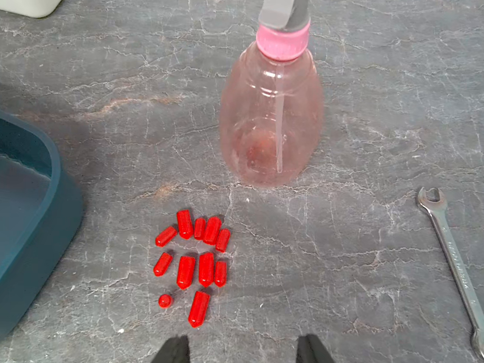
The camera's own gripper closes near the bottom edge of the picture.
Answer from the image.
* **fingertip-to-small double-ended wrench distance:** 23.9 centimeters
